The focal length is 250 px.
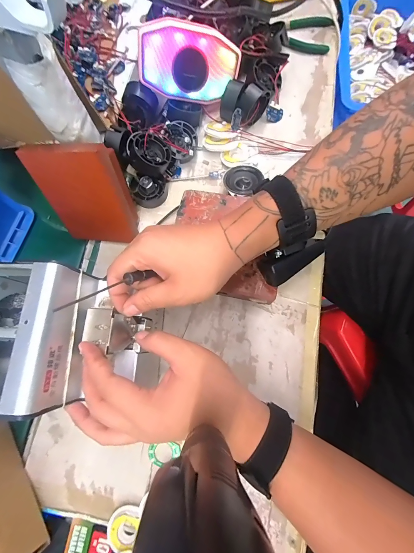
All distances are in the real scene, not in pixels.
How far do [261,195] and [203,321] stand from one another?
18.0 centimetres

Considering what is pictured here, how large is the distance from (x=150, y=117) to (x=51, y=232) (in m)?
0.265

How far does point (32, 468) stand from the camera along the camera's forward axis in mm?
299

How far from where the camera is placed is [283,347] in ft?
1.027

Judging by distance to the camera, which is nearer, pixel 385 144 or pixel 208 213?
pixel 385 144

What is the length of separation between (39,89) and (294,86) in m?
0.381

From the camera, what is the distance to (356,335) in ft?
1.604

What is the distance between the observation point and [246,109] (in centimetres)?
36.8

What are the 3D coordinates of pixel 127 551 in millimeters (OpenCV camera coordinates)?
(-87, 298, 267)

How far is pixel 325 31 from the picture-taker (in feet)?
1.404

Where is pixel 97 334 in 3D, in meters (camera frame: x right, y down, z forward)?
(-0.105, 0.056, 0.237)

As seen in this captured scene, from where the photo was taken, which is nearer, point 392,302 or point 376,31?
point 392,302

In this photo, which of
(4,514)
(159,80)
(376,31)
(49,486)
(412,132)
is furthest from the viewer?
(376,31)

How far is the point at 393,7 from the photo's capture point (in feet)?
2.057

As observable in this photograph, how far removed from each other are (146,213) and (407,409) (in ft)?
1.550

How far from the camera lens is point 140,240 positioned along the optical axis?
21.4cm

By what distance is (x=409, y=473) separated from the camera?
38.0cm

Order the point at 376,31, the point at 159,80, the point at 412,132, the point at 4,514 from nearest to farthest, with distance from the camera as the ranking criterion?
the point at 412,132, the point at 4,514, the point at 159,80, the point at 376,31

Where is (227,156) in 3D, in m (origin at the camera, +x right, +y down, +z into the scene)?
(0.031, -0.187, 0.383)

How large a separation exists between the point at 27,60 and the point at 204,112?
0.262 meters

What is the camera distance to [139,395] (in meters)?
0.200

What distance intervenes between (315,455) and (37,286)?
27.2cm

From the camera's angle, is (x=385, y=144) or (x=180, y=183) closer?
(x=385, y=144)
